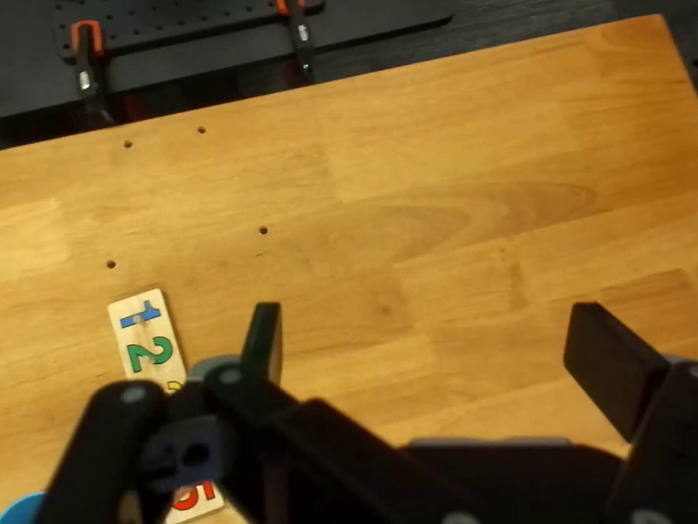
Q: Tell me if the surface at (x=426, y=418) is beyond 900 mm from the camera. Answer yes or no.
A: no
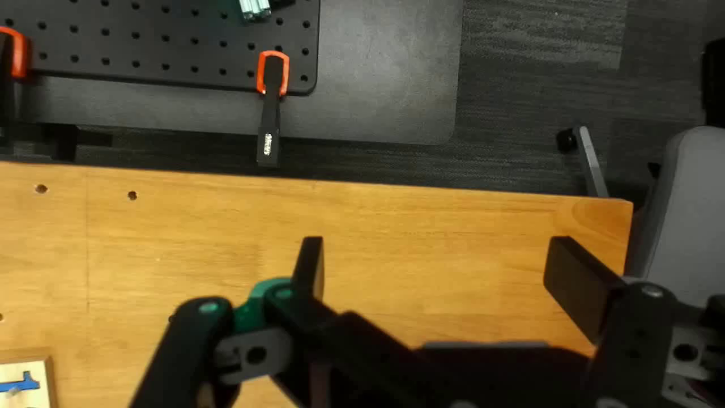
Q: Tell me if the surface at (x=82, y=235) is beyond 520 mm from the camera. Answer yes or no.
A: no
